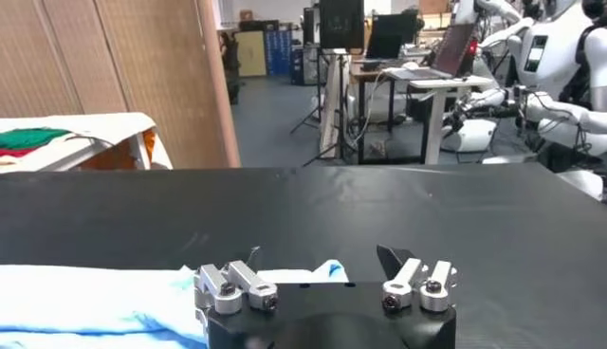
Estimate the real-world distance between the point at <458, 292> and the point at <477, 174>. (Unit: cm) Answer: Measured in 3D, the distance from the point at <458, 292> to the point at <477, 174> is 32.1 cm.
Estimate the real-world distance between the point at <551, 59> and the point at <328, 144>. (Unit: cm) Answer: Measured in 3D, the distance from the point at <551, 59> to the point at <328, 144> is 158.9 cm.
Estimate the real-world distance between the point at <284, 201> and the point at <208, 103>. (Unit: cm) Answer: Measured in 3D, the distance from the point at <284, 201> to the point at <208, 103> is 166.0 cm.
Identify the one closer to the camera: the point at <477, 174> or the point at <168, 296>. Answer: Comparing the point at <477, 174> and the point at <168, 296>, the smaller distance from the camera belongs to the point at <168, 296>.
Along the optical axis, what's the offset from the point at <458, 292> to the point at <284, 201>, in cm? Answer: The extra depth of the point at <284, 201> over the point at <458, 292> is 19.6 cm.
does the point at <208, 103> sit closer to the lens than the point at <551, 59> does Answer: no
